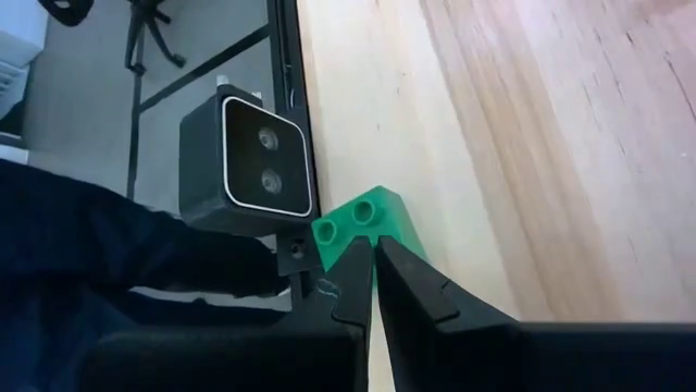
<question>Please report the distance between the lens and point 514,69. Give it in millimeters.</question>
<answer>approximately 127 millimeters</answer>
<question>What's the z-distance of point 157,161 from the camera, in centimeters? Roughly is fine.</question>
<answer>approximately 179 centimeters</answer>
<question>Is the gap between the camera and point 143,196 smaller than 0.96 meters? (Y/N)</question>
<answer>N</answer>
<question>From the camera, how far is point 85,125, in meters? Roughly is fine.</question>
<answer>approximately 2.32 meters</answer>
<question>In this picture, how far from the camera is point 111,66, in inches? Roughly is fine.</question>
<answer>approximately 90 inches</answer>
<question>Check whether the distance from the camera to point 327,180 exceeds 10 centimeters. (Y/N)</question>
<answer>Y</answer>
